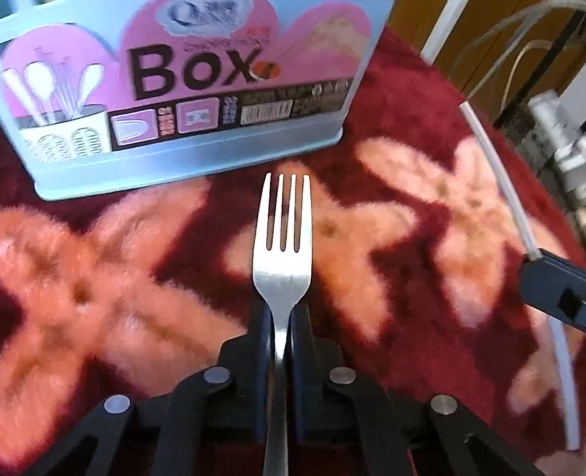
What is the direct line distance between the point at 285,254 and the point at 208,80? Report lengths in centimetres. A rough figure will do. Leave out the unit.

8

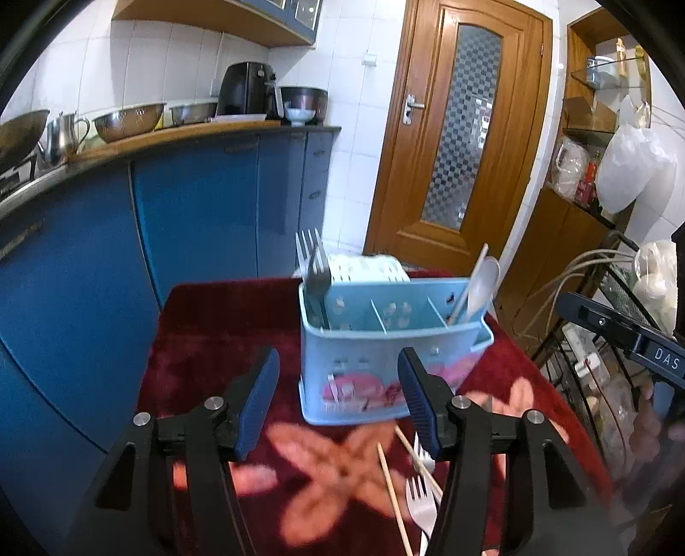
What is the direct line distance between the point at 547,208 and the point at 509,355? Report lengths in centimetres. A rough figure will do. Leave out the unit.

112

